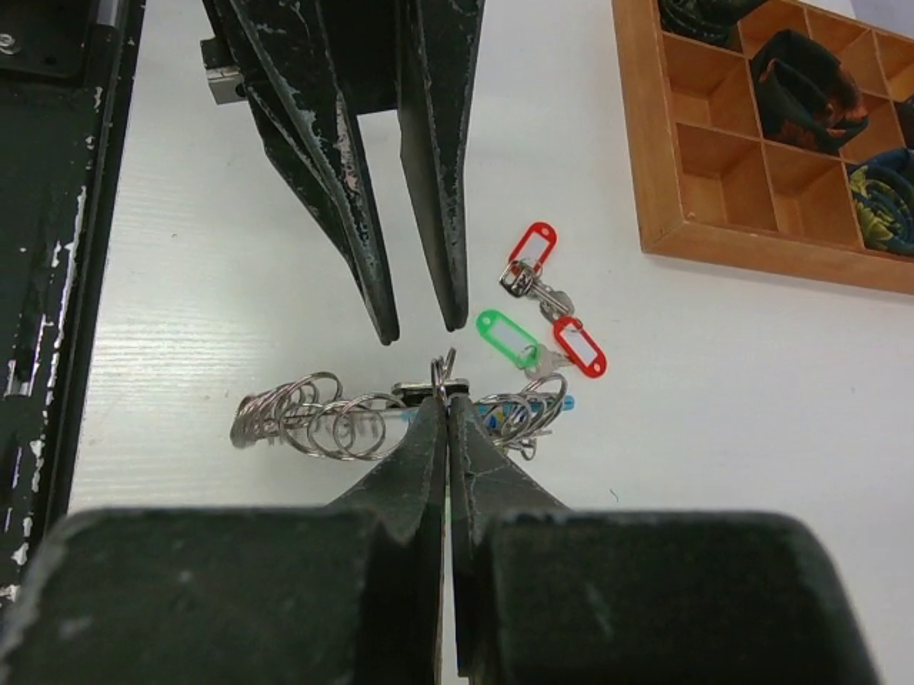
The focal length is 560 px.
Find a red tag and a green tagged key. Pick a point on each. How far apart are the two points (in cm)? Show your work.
Red tag: pixel (576, 341), depth ≈ 38.0 cm
Green tagged key: pixel (503, 334), depth ≈ 36.7 cm
Offset across the image ≈ 5.1 cm
Depth offset = 38.0 - 36.7 = 1.3 cm
Straight-line distance = sqrt(offset across the image^2 + depth offset^2) = sqrt(5.1^2 + 1.3^2) = 5.3 cm
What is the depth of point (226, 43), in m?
0.15
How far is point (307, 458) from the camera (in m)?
0.31
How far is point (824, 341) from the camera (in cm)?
45.5
